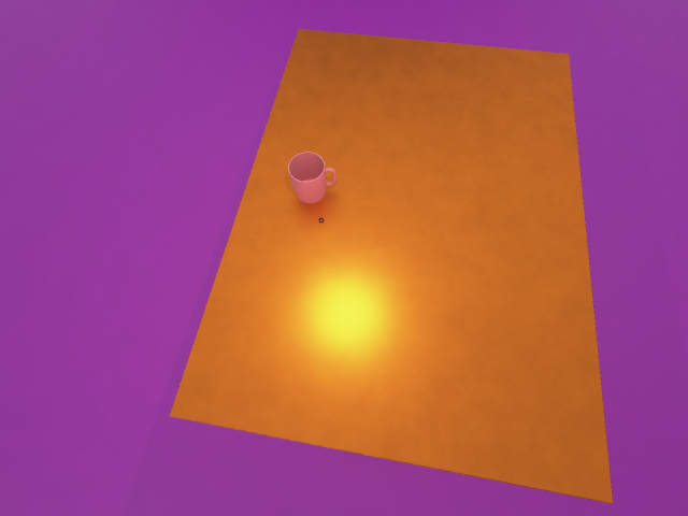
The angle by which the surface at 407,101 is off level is 0°.
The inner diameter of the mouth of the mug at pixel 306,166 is 8.7 centimetres.
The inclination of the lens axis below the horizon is 66°.
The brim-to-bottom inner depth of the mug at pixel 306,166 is 10.3 centimetres.
